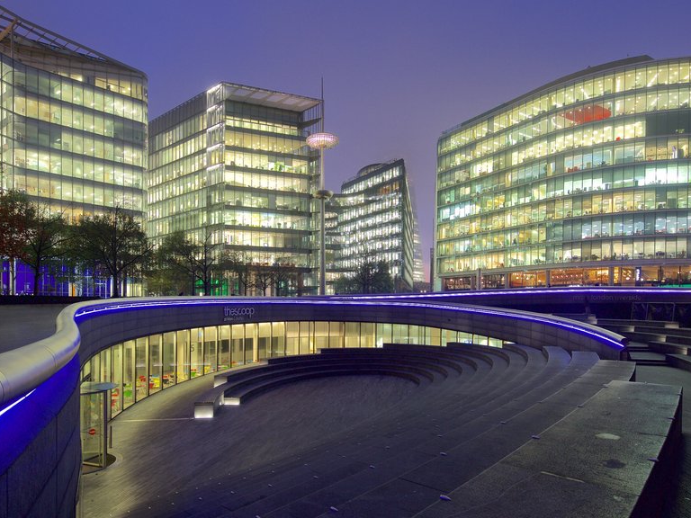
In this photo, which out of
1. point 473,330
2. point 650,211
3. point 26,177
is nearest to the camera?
point 473,330

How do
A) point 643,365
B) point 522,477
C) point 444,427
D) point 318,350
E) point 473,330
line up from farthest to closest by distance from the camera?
point 318,350, point 473,330, point 643,365, point 444,427, point 522,477

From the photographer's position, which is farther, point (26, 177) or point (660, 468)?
point (26, 177)

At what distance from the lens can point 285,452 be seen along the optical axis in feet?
48.8

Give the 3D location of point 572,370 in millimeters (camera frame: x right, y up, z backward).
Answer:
(6244, -3064, -12762)

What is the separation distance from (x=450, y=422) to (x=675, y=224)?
78073 millimetres

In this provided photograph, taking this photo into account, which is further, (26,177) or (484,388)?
(26,177)

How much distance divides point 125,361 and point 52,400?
18525 millimetres

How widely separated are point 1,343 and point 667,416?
38.9 ft

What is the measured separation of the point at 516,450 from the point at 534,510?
168 cm

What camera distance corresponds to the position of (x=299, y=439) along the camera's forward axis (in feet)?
53.1

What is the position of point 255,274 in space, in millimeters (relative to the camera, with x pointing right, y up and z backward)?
(-15573, -2737, -78783)

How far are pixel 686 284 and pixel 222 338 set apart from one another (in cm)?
6946

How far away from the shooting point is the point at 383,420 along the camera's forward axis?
514 inches

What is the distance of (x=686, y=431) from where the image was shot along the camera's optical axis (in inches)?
333

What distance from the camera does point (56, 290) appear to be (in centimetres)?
6296

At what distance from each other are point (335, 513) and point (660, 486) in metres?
4.03

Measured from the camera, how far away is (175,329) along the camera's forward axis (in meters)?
27.8

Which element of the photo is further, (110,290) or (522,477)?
(110,290)

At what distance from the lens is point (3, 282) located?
5173 cm

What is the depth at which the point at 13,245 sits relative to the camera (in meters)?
30.9

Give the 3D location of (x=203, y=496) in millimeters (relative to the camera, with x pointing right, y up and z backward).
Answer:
(-2960, -4964, -9550)

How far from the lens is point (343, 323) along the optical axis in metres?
37.5
